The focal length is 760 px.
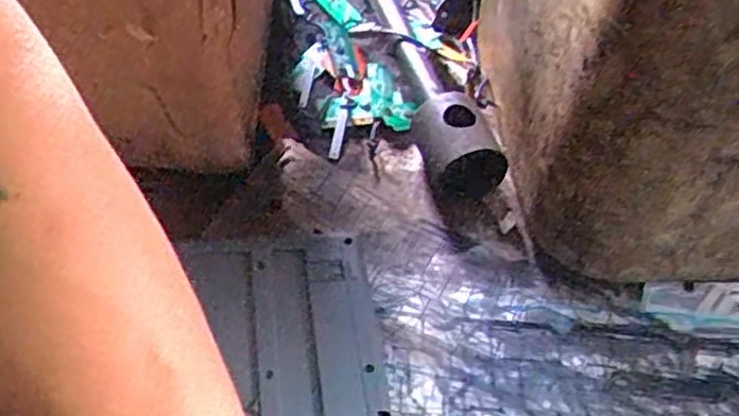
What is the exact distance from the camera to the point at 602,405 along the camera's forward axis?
0.49 m

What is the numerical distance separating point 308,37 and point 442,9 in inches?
4.99

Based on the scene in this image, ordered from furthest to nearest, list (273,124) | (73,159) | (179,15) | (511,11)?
(273,124)
(511,11)
(179,15)
(73,159)

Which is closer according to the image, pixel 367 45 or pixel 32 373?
pixel 32 373

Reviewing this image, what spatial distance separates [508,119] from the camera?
0.58 m

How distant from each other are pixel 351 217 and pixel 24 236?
0.36 metres

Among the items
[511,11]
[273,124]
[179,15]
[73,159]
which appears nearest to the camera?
[73,159]

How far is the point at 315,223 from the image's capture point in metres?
0.56

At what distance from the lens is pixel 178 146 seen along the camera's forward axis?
547mm

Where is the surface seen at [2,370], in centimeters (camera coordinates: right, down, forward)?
(-11.6, 5.1, 24.0)

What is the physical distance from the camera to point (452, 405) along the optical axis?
1.592 feet

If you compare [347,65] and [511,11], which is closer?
[511,11]

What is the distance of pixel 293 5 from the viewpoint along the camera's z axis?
732 millimetres

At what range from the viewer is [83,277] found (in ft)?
0.77

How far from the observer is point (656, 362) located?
1.656 ft

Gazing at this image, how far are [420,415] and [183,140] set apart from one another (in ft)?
0.83

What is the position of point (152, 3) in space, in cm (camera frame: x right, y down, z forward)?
(-12.8, -12.1, 45.0)

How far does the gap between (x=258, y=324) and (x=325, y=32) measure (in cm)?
31.6

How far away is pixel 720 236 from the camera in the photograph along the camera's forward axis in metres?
0.49

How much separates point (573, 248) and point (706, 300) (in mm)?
102

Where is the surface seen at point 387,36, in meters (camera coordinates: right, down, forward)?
(0.015, -0.152, 0.673)

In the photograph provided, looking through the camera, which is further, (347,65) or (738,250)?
(347,65)

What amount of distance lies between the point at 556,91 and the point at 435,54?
21.2cm
